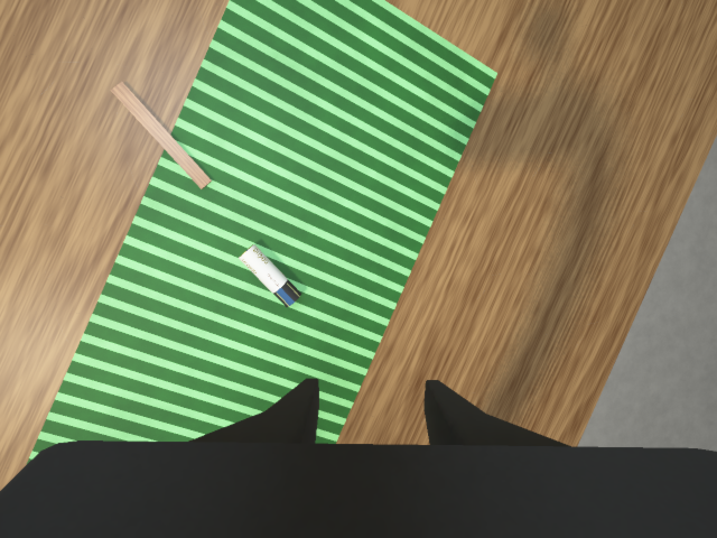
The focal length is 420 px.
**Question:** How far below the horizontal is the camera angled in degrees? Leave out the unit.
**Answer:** 74

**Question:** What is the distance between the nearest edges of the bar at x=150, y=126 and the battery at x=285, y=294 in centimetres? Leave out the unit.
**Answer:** 7.2

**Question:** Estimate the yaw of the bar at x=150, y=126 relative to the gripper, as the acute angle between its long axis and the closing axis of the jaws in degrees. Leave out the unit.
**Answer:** 49

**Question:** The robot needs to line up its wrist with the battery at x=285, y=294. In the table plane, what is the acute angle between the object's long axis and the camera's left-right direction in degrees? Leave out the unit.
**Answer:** 48

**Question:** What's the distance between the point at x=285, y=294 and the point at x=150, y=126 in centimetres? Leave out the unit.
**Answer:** 20.1

